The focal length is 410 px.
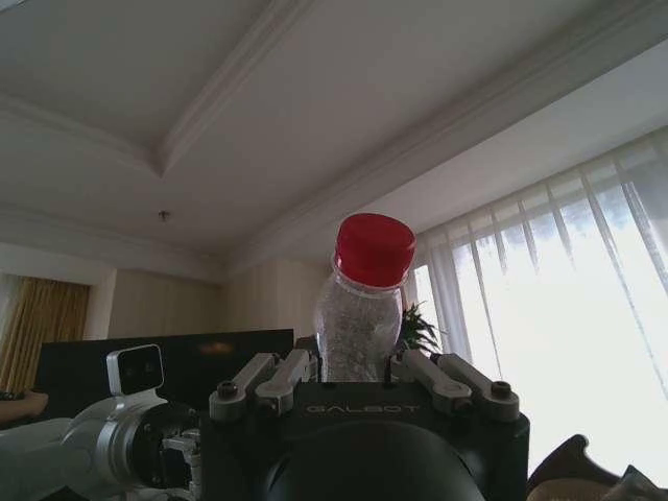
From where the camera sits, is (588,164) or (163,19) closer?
(163,19)

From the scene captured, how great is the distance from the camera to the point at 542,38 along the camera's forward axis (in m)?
1.75

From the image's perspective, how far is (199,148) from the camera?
2211 mm

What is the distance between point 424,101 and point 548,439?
1.97m

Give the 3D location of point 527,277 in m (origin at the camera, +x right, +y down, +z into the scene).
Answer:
(1.238, 0.149, 2.543)

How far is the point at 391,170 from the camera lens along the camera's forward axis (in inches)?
93.27

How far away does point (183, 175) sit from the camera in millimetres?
2430

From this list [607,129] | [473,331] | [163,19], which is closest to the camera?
[163,19]

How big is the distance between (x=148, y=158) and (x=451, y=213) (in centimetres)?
194.7

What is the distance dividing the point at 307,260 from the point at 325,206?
64.6cm

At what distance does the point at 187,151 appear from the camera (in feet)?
7.27

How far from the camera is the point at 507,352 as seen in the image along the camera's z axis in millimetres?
2530

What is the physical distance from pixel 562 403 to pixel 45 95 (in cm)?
309.5

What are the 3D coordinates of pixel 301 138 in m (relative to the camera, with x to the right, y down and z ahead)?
(-0.154, -0.625, 2.219)

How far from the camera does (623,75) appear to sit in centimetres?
165.5

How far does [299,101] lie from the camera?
195.6 centimetres

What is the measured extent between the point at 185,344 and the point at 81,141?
1.33 meters

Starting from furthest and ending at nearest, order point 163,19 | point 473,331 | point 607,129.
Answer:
point 473,331, point 607,129, point 163,19

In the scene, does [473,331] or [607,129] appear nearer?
[607,129]

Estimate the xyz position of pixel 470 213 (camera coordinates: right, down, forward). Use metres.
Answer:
(1.011, -0.286, 2.932)

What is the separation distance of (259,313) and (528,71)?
7.583 feet

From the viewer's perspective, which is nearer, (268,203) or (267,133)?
(267,133)

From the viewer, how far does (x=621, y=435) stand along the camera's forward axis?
203.1 centimetres
